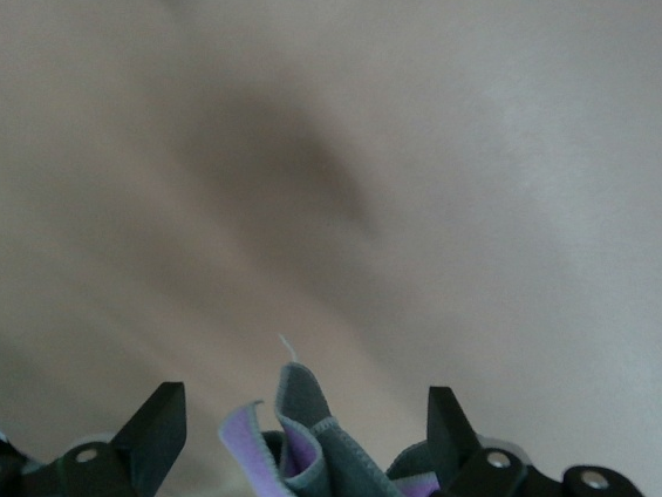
Between the spot at pixel (599,423) and the spot at pixel (454,253), what's closest to the camera?
spot at pixel (454,253)
Between the spot at pixel (545,9) and the spot at pixel (476,208), what's closest to the camera?
spot at pixel (545,9)
Along the viewing direction, how far away is the spot at pixel (480,108)? Give it in cm.
37.8
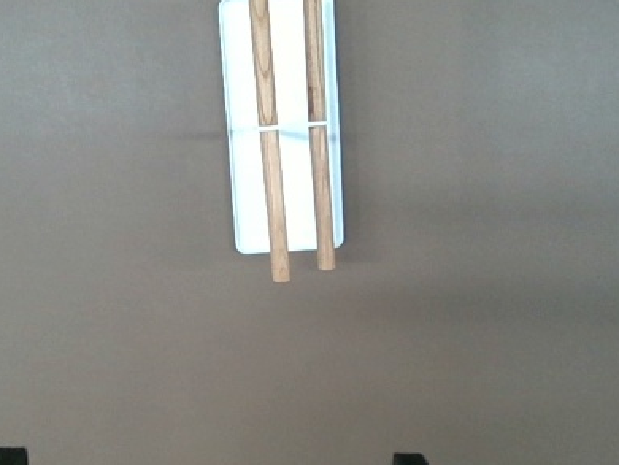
Along the viewing direction, how far away is the spot at pixel (438,395)? Give it in cm.
64.9
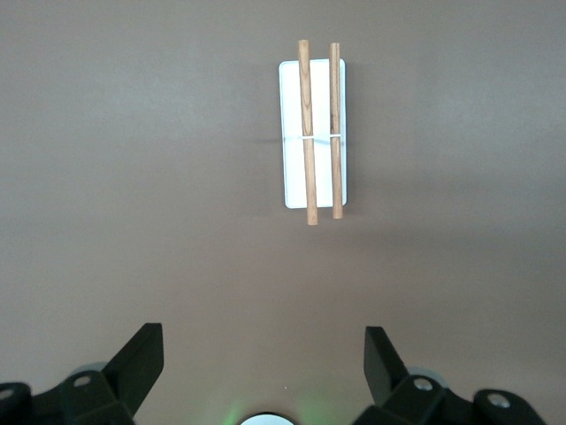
Along the viewing direction, how far away is the spot at pixel (245,156)? Give it in cm.
58.9
